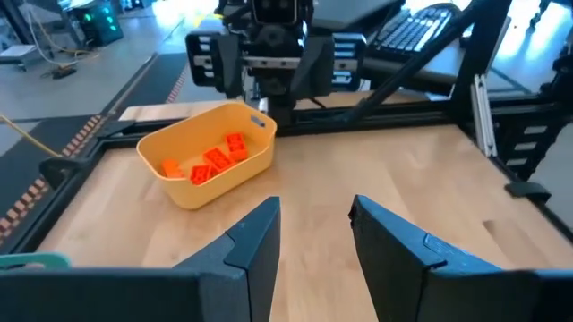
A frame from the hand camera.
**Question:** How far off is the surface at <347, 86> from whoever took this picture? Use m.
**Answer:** roughly 0.316 m

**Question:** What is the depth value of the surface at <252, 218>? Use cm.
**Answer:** roughly 8.6 cm

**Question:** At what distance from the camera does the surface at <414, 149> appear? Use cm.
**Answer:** roughly 54.1 cm

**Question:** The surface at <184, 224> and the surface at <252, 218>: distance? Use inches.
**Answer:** roughly 14.8 in

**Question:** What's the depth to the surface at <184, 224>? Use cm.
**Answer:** roughly 42.7 cm

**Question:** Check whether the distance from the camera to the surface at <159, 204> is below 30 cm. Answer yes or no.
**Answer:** no

